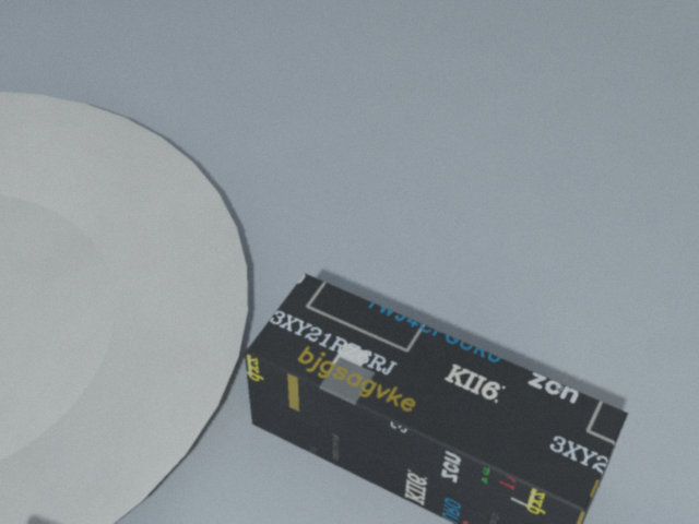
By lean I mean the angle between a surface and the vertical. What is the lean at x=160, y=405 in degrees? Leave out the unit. 78
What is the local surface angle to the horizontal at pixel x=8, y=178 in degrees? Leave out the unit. 17
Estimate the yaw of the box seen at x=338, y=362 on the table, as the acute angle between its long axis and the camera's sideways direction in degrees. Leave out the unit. 29
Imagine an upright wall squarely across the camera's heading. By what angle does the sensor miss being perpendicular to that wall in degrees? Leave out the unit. 41
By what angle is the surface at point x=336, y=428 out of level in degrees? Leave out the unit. 90
